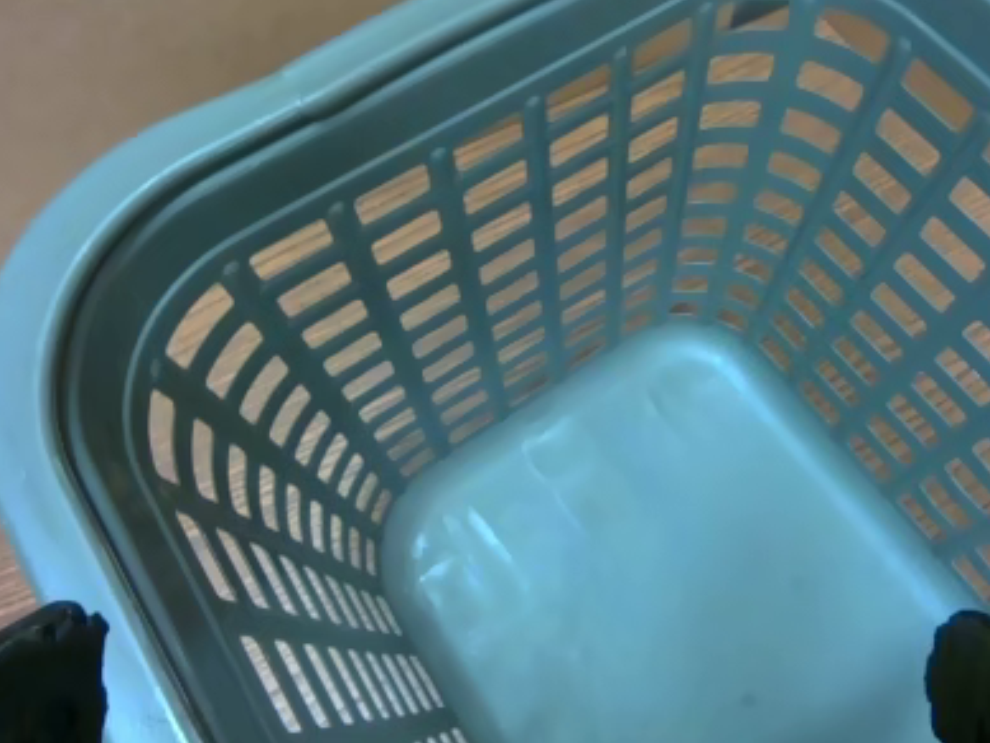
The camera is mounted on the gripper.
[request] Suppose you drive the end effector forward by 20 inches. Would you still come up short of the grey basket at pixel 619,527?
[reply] No
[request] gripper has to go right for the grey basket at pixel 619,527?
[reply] Yes
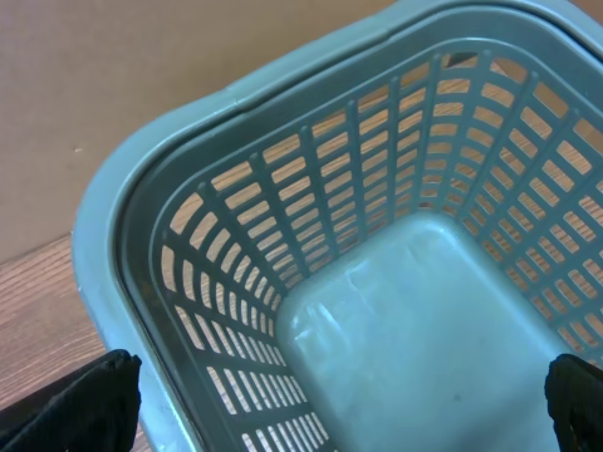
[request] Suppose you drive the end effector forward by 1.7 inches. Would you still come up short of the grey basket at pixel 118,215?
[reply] Yes
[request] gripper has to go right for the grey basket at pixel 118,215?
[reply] No
